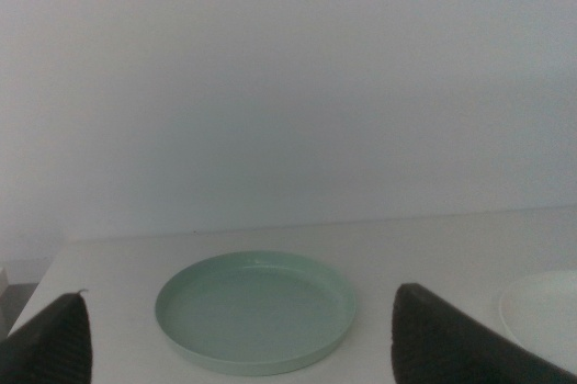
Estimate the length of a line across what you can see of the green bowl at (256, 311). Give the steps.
True span ≈ 18.1 cm
Opposite edges: (156, 313), (354, 313)
Span in the image = 354 - 156 = 198 px
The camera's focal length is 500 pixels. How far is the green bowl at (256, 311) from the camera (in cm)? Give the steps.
Distance from the camera = focal length × true span / span in the image = 500 × 18.1 / 198 = 45.7 cm
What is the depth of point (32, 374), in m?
0.087
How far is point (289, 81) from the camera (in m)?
0.583
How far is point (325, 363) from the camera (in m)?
0.399
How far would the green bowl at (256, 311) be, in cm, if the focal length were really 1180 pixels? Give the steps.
Distance from the camera = focal length × true span / span in the image = 1180 × 18.1 / 198 = 107.9 cm
